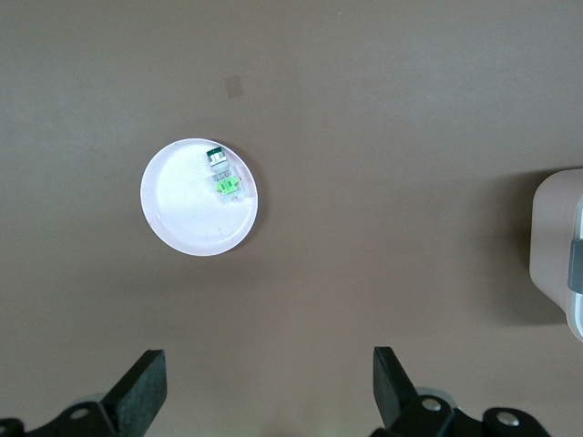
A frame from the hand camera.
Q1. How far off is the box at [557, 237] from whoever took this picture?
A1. The image puts the box at [557, 237] at a depth of 0.464m.

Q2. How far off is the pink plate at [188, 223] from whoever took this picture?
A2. The image puts the pink plate at [188, 223] at a depth of 0.575m.

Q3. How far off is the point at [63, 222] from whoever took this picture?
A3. The image puts the point at [63, 222] at a depth of 0.588m.

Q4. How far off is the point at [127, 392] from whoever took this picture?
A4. The image puts the point at [127, 392] at a depth of 0.115m.

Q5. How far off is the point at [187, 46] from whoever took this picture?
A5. The image puts the point at [187, 46] at a depth of 0.514m.

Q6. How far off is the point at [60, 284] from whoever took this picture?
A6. The image puts the point at [60, 284] at a depth of 0.615m.

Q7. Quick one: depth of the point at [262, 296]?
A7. From the viewpoint of this photo, the point at [262, 296] is 0.600m away.

